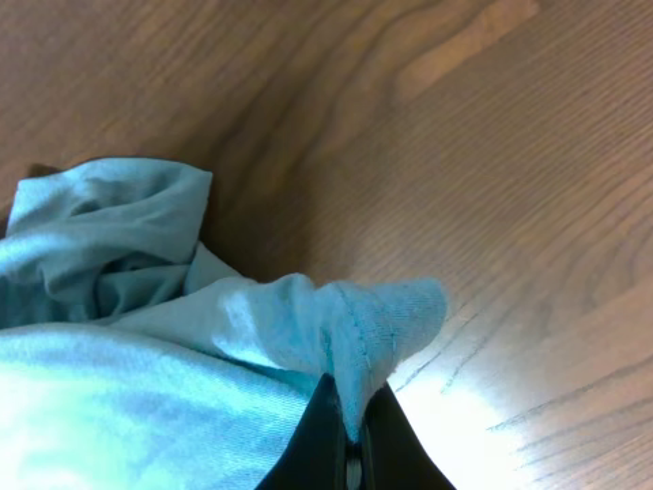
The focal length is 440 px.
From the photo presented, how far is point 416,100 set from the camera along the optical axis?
10.43 inches

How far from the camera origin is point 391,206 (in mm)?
276

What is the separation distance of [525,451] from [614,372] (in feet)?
0.265

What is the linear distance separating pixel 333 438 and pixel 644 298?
0.294 m

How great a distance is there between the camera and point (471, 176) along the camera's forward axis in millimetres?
270

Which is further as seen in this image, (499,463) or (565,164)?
(499,463)

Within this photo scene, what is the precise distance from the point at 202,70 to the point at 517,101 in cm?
19.3

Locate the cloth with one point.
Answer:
(325, 327)

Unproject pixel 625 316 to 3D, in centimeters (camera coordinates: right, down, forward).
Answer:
(19.6, 4.7, 27.8)

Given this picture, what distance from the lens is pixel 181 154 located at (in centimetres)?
27.9

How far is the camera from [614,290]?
0.904 feet

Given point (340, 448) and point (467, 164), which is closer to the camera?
point (340, 448)

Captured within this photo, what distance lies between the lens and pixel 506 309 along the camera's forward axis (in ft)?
0.927

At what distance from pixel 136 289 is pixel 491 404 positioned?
0.800ft

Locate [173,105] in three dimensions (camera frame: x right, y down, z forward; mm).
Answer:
(-93, -86, 275)

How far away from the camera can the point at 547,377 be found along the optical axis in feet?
0.946

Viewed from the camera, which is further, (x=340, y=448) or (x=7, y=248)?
(x=7, y=248)

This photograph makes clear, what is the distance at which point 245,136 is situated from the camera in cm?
27.5
